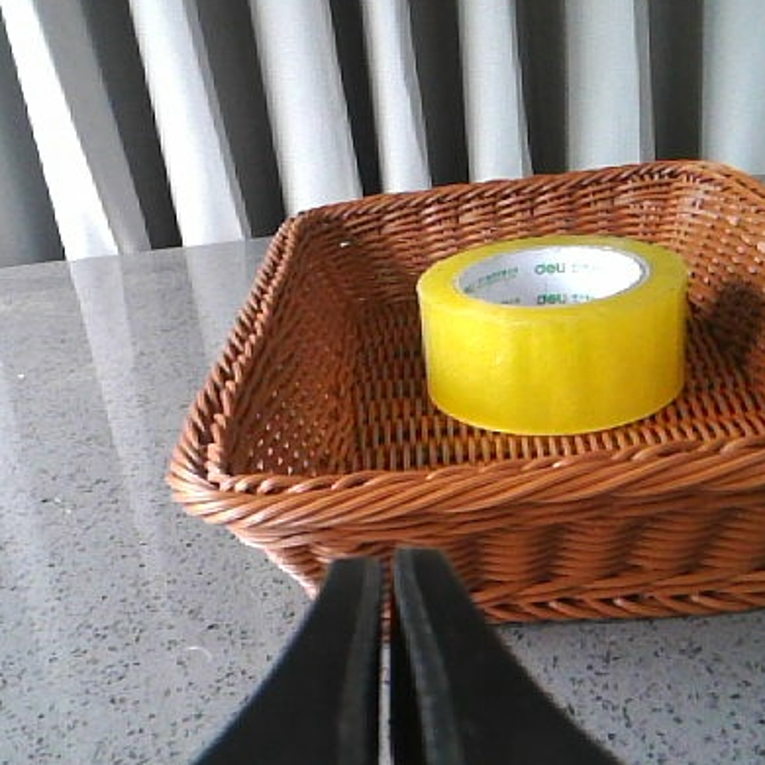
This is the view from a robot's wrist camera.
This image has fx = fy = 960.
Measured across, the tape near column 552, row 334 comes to 10.8 cm.
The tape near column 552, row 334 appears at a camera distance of 36.6 cm.
